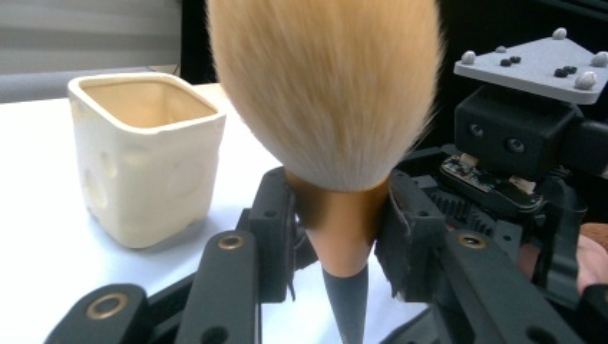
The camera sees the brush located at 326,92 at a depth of 6.0 centimetres.
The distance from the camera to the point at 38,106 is 38.2 centimetres.
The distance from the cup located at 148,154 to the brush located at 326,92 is 16.3 centimetres.
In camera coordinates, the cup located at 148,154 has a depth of 18.9 centimetres.
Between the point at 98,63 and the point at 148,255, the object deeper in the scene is the point at 98,63.
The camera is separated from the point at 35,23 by 113.2 centimetres.
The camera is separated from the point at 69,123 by 33.8 centimetres.
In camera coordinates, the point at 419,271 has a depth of 7.5 centimetres.
